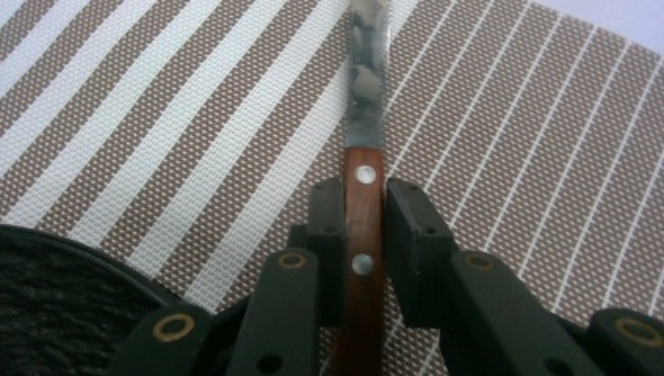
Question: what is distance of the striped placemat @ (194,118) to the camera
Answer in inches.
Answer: 4.9 inches

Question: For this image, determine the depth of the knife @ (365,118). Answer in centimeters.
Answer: 10.8 centimeters

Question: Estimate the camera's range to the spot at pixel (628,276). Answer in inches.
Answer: 4.3 inches

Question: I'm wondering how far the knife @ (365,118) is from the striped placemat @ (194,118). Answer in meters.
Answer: 0.063 meters

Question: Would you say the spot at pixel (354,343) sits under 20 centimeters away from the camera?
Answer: Yes

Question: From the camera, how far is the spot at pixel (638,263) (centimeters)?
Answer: 11.0 centimeters

